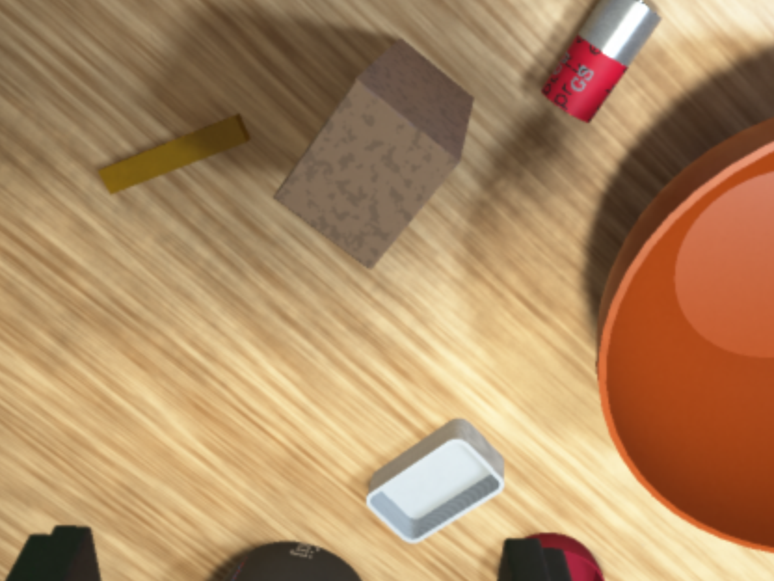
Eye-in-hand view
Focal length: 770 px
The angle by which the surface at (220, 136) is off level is 1°.
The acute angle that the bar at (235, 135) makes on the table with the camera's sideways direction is 21°.
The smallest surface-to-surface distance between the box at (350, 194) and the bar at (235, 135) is 5cm.
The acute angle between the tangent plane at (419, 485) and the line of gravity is 90°.
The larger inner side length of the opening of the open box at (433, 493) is 7cm.
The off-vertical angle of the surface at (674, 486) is 4°.
